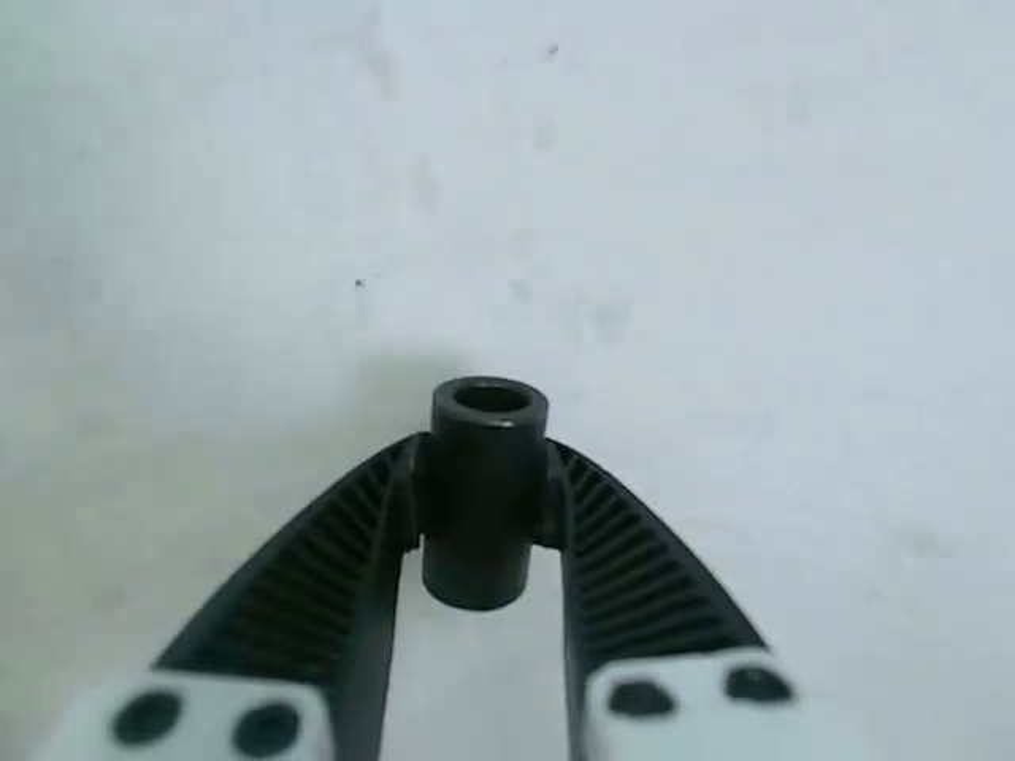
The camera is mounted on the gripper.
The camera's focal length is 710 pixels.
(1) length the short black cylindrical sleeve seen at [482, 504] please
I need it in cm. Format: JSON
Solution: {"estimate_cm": 4.2}
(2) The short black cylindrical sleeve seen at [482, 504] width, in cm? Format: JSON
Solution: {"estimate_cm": 2.2}
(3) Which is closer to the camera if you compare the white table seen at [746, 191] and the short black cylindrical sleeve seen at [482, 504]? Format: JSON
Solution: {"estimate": "short black cylindrical sleeve"}
